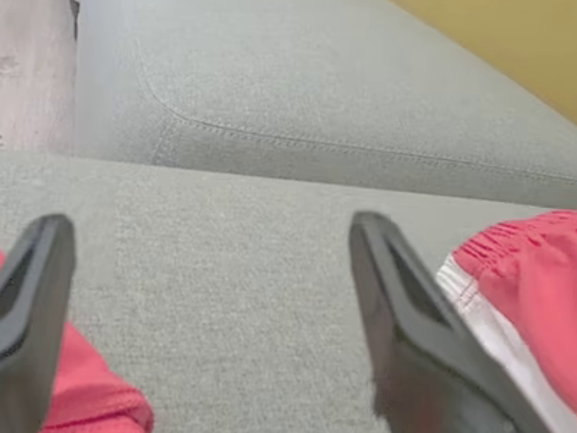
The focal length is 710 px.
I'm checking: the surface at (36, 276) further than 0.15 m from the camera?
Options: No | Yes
No
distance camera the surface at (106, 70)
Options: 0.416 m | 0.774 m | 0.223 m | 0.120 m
0.774 m
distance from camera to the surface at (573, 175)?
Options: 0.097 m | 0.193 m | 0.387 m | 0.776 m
0.776 m
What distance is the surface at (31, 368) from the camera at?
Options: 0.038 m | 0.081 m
0.081 m
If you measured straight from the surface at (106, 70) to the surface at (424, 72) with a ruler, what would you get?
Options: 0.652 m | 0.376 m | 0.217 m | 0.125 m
0.376 m
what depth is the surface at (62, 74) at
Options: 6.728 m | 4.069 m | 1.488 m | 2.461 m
1.488 m
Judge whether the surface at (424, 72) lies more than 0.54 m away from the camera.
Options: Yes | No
Yes
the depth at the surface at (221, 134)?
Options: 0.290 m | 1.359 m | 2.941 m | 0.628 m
0.628 m
